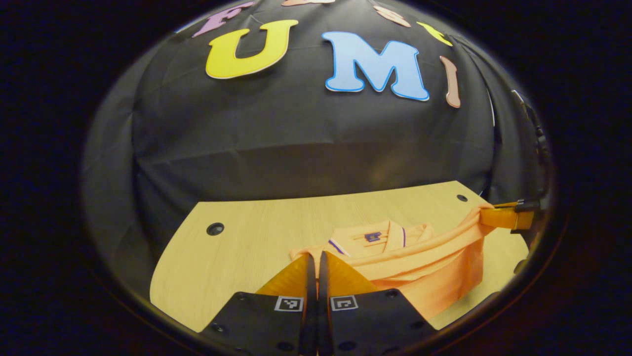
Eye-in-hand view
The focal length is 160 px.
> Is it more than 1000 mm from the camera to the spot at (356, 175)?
No
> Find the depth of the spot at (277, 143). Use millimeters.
447 mm
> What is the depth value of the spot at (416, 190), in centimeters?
51.9 cm
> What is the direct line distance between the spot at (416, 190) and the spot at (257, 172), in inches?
22.8 in
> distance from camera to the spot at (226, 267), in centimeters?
25.6 cm
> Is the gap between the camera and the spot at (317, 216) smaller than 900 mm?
Yes
